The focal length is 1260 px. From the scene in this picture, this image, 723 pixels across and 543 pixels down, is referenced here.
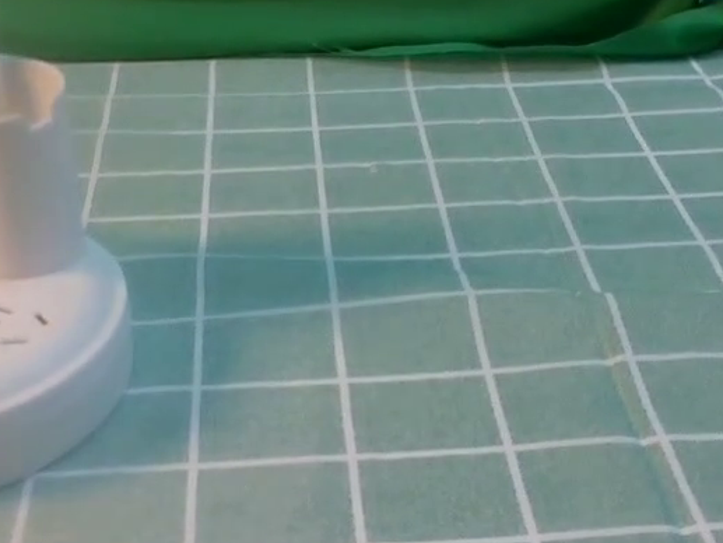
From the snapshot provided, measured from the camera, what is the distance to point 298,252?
0.483 m

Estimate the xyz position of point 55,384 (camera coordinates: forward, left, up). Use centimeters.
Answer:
(36.9, 8.9, -3.3)

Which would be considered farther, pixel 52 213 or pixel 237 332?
pixel 237 332

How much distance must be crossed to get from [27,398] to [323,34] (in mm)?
328

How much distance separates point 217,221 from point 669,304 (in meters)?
0.178

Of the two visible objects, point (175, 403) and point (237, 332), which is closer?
point (175, 403)

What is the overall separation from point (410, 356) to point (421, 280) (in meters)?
0.049

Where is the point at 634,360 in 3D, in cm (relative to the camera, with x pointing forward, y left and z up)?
(42.4, -9.1, -3.0)

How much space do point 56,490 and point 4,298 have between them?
0.068 metres

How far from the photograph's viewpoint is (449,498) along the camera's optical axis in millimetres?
365

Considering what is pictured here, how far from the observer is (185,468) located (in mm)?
377

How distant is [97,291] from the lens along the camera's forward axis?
0.406 metres

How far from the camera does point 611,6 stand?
0.647 m

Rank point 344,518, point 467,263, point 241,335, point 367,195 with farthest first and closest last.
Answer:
point 367,195 > point 467,263 > point 241,335 > point 344,518

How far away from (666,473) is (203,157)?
0.262 m

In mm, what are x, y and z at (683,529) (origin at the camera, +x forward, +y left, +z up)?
(354, -90, -73)

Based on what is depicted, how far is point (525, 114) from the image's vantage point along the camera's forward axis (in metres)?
0.592

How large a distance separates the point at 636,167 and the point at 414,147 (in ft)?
0.316

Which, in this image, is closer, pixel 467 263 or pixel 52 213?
pixel 52 213

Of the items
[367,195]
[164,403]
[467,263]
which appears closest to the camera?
[164,403]

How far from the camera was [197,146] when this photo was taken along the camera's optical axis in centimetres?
56.3

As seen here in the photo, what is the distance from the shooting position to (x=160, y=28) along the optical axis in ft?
2.101

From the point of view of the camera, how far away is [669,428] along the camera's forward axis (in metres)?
0.393
